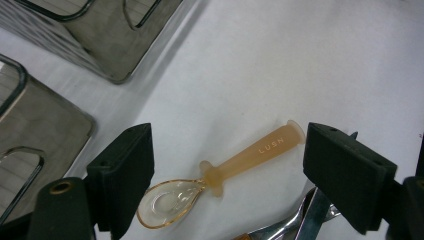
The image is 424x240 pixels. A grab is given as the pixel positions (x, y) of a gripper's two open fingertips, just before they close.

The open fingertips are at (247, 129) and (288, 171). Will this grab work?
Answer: Yes

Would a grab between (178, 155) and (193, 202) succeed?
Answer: No

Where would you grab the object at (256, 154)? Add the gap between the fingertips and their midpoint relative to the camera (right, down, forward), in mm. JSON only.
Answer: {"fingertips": [[230, 140], [258, 183]], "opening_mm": 38, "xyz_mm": [25, 31, 163]}

